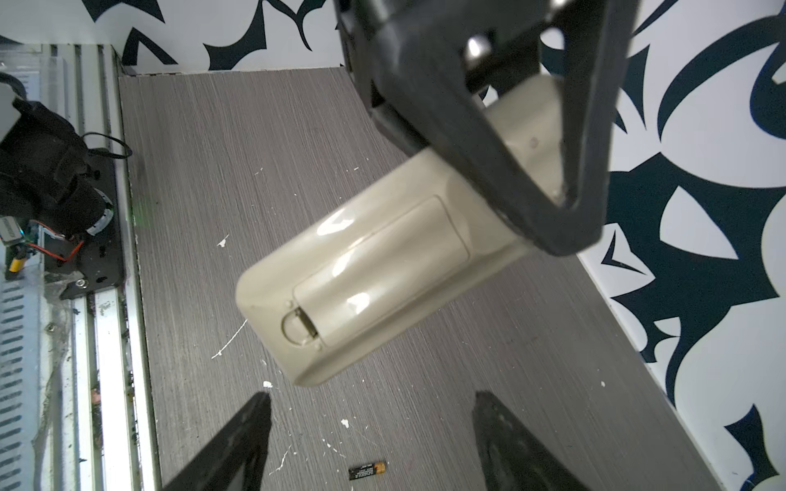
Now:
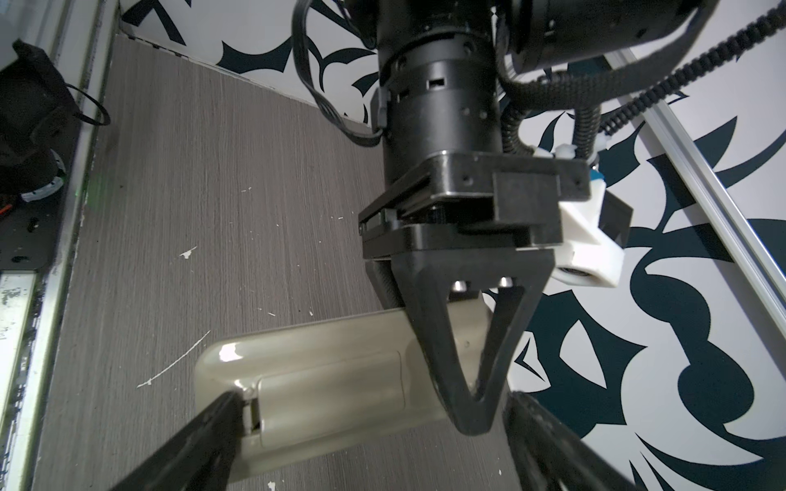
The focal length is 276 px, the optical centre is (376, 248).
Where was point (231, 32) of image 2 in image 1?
[206, 31]
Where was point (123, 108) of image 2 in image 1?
[140, 138]
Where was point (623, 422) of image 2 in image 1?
[772, 295]
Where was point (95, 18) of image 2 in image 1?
[100, 71]
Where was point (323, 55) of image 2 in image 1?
[295, 10]
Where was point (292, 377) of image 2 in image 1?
moved
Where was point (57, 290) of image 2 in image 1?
[134, 297]
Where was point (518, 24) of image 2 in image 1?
moved
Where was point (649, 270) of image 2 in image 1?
[777, 79]
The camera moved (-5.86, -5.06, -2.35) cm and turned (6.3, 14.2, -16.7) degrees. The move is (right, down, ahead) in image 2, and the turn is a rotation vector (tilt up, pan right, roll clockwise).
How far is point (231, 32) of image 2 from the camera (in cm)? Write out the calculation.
Match in image 1: (206, 31)
Lens distortion: small, but non-square pixels can throw off triangulation
Depth ≈ 50.1 cm
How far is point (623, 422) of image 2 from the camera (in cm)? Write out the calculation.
Match in image 1: (772, 295)
Lens distortion: small, but non-square pixels can throw off triangulation
Depth ≈ 48.8 cm
